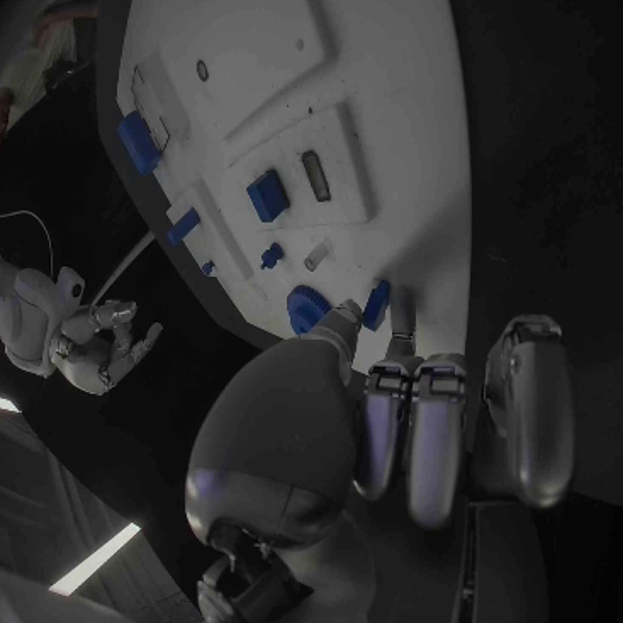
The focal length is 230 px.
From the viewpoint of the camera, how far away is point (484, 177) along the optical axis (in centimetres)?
7.4

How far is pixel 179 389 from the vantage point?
117.4 centimetres

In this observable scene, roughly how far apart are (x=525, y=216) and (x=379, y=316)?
3.49 inches

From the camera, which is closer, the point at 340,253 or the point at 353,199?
the point at 353,199

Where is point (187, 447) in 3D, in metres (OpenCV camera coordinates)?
(-0.758, 0.621, 1.177)

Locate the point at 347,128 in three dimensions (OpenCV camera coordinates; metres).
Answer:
(0.014, -0.067, 0.093)

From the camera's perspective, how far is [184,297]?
1.28 m

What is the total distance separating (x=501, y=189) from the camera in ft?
0.23

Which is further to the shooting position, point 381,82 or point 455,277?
point 455,277

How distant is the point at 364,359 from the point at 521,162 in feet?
0.57

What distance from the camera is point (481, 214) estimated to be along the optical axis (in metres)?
0.08

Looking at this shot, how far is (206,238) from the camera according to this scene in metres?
0.26

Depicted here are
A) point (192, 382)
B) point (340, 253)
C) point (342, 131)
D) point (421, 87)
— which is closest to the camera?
point (421, 87)

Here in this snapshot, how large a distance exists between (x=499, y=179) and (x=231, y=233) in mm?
238

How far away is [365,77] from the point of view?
0.08m

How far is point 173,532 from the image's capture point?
104.2cm

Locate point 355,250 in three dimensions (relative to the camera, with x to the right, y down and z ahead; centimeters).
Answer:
(2.8, -3.2, 14.4)

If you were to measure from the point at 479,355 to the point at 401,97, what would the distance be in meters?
0.13

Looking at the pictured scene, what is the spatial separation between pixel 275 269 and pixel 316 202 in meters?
0.11

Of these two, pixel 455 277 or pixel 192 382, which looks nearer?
pixel 455 277

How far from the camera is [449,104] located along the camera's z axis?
64 mm

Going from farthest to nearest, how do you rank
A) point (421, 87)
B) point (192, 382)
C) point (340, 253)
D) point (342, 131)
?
point (192, 382) > point (340, 253) > point (342, 131) > point (421, 87)

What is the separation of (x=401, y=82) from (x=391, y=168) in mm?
33
